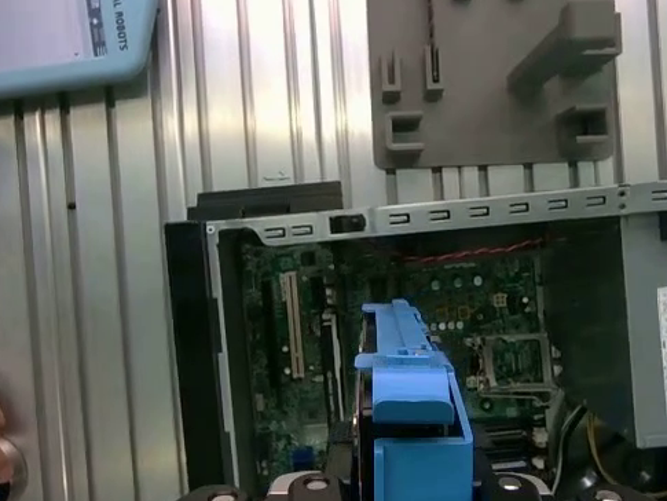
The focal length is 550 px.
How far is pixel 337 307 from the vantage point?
0.40 metres

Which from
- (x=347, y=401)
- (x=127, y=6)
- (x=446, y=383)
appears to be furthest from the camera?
(x=127, y=6)

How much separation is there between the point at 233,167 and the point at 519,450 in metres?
0.34

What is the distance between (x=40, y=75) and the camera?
17.67 inches

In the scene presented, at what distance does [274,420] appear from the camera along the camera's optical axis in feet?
1.52

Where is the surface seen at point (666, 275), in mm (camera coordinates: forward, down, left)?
(306, 15, -195)

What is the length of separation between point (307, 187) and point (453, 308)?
18.6 centimetres

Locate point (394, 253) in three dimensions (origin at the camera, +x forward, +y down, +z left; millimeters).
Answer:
(448, 3, -50)

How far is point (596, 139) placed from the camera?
16.48 inches

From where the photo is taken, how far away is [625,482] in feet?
1.49

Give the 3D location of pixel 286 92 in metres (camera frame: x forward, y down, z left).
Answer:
(0.474, -0.137, 0.040)

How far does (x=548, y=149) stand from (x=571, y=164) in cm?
2.6

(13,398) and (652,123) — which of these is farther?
(13,398)

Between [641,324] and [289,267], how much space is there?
0.26m

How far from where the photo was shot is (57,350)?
492mm

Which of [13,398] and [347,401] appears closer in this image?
[347,401]

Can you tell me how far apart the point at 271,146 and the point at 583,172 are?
27.4cm

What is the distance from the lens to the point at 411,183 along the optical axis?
47.1 cm

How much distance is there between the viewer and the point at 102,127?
48.4 cm

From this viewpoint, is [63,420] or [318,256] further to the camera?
[63,420]

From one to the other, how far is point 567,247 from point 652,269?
0.09 metres

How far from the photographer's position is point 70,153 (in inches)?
19.32

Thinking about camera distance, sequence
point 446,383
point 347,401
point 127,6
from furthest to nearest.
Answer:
point 127,6 > point 347,401 > point 446,383
